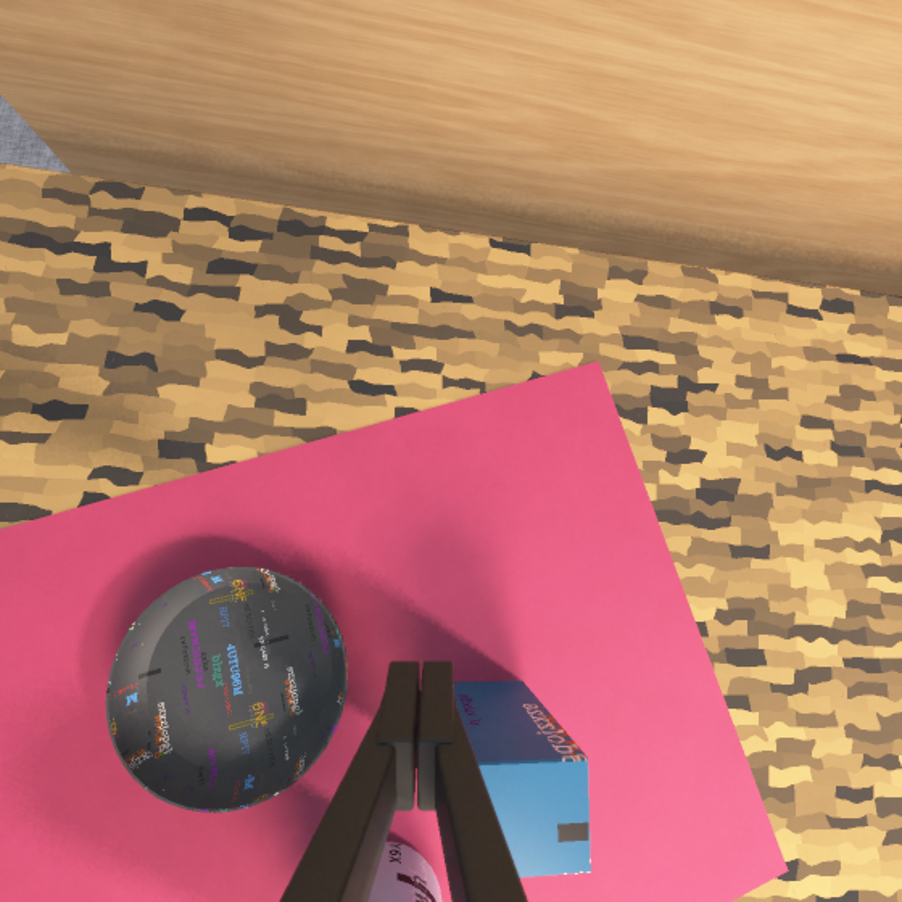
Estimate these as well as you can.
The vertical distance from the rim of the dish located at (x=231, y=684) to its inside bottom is 18 millimeters.
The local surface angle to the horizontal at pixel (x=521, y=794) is 0°.
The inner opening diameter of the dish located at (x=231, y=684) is 117 millimeters.
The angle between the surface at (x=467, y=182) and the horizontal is 90°.
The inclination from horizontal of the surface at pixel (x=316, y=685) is 0°.
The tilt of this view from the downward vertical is 12°.
